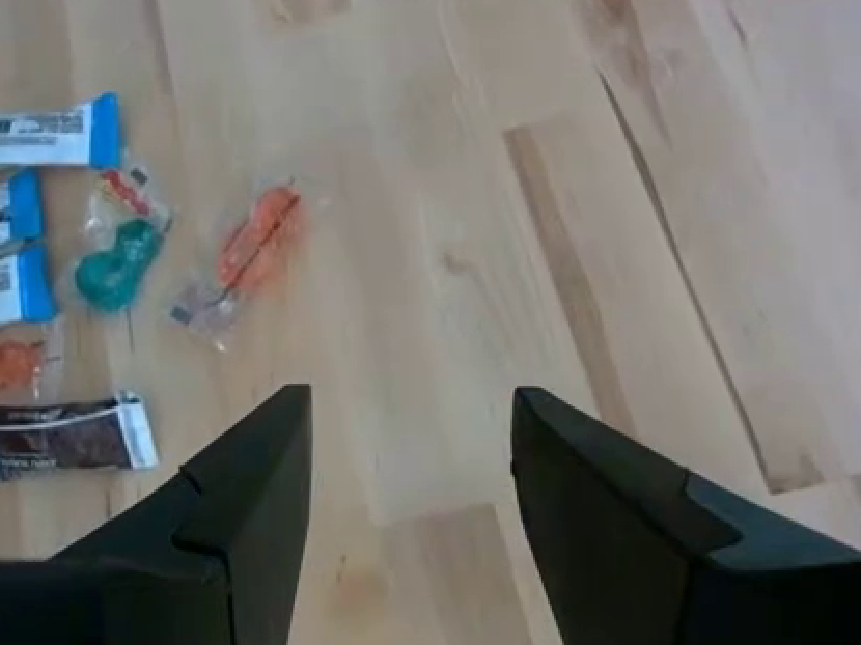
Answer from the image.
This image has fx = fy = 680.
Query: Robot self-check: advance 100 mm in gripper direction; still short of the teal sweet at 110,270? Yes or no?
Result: yes
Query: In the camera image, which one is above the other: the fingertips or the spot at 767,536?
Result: the fingertips
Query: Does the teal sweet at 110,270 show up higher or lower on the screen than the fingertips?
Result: higher
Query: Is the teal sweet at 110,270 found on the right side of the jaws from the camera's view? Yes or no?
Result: no
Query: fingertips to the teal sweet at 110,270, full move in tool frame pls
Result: left 115 mm, down 26 mm, forward 168 mm
